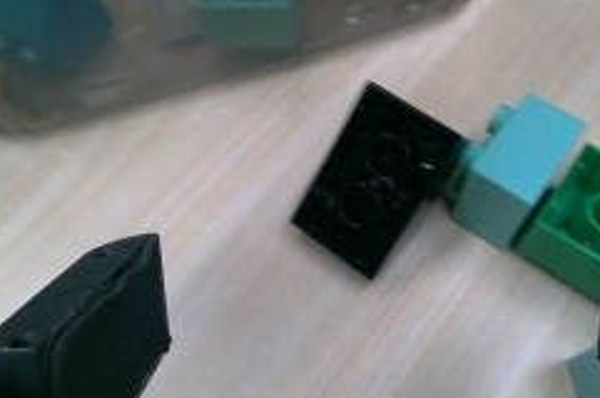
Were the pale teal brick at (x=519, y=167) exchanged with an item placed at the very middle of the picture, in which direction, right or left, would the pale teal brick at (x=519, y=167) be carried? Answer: left
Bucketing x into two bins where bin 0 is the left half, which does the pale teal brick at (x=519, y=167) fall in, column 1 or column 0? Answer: column 1
